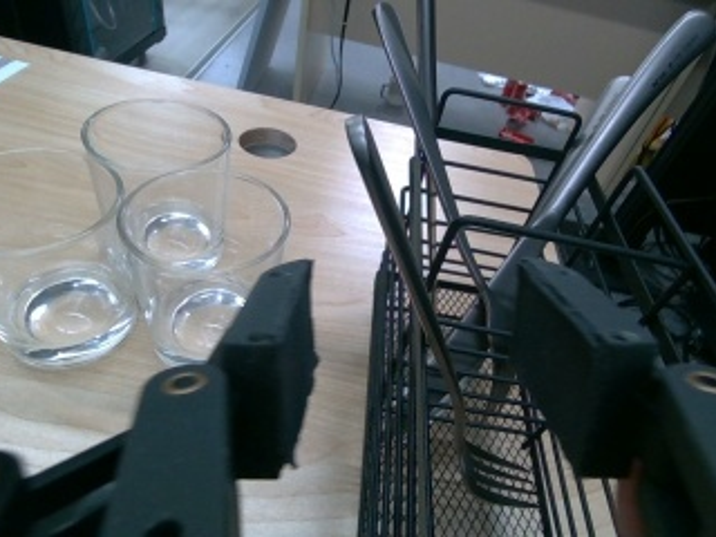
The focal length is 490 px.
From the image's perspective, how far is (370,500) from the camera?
194 mm

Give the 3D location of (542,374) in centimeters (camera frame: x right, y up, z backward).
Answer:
(3.3, -1.9, -8.4)

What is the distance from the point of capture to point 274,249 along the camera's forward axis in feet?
0.69

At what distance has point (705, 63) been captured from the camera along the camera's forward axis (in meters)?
1.43

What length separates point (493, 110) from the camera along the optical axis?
7.054 ft

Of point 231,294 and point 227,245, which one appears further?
point 227,245

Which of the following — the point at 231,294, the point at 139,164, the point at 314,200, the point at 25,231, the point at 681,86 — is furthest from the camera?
the point at 681,86

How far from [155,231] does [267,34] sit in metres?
1.67

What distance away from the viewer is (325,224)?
36.0 cm

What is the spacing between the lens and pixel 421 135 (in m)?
0.20

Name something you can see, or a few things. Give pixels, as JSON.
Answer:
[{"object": "black wire basket", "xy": [482, 258]}, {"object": "utensil handle", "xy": [394, 224]}]

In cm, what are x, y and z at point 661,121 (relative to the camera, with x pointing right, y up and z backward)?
(101.7, 49.2, -158.6)

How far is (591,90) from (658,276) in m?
0.64

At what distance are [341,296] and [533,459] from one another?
0.15 metres

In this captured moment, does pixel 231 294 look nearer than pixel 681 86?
Yes

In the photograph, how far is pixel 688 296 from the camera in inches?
50.69

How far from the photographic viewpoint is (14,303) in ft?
0.68

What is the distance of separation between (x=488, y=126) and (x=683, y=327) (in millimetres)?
1123
